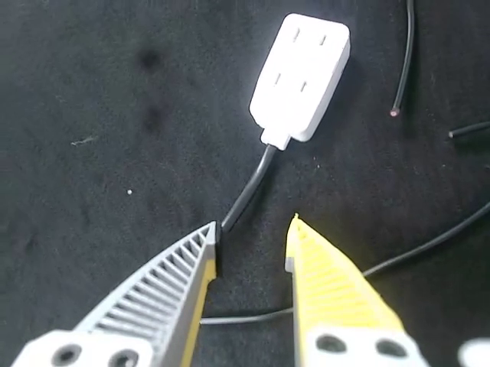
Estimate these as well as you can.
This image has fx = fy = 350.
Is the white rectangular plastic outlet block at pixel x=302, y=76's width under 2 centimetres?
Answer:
no
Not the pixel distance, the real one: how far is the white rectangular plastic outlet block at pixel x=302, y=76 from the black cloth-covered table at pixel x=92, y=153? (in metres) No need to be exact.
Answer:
0.12 metres
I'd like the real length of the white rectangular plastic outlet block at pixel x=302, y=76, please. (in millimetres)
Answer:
58 millimetres
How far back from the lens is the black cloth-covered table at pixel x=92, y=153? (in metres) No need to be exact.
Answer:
0.20 metres
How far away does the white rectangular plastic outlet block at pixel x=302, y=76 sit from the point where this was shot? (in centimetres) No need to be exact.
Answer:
15 centimetres
